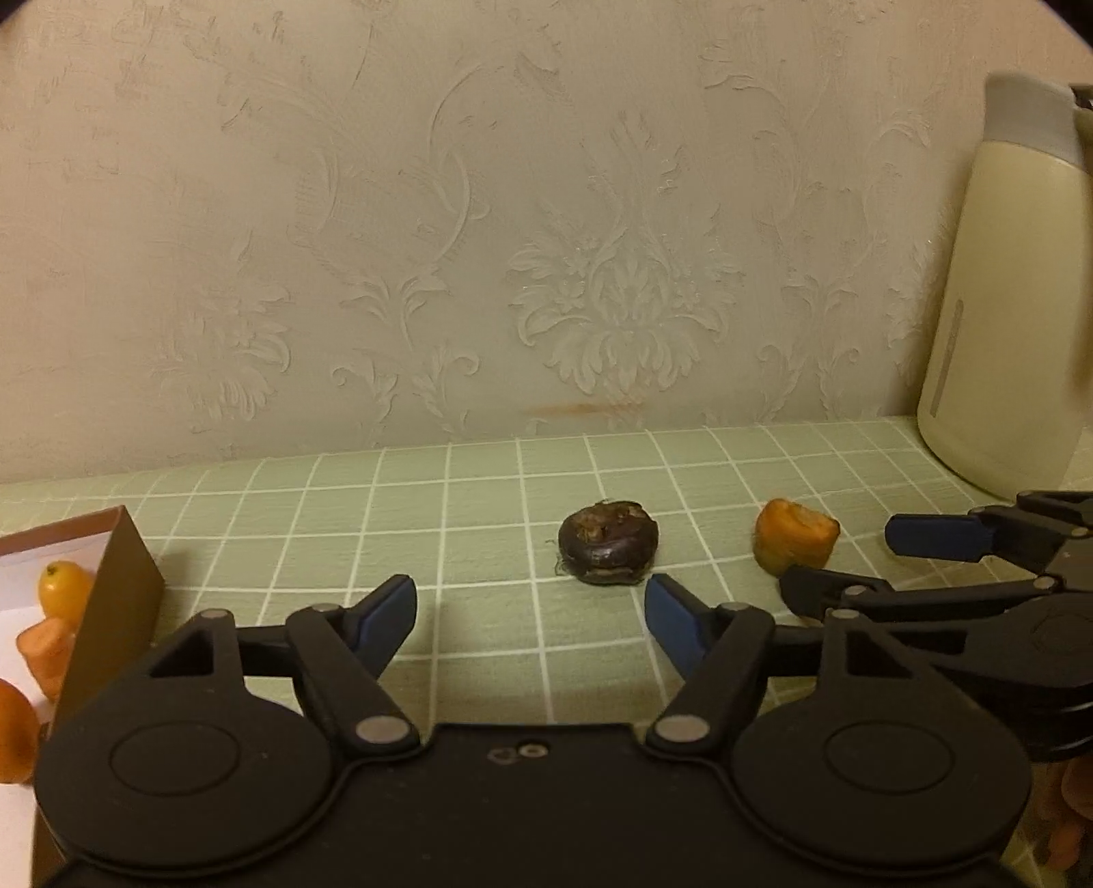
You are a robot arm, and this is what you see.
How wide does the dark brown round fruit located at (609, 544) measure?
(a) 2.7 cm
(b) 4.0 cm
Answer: b
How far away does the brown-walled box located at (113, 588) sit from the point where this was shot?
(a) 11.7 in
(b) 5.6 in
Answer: b
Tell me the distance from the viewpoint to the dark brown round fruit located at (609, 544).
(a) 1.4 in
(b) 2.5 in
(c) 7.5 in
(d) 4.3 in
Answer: c
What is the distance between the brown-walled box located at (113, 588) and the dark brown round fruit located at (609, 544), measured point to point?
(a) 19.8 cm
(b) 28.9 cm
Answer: a
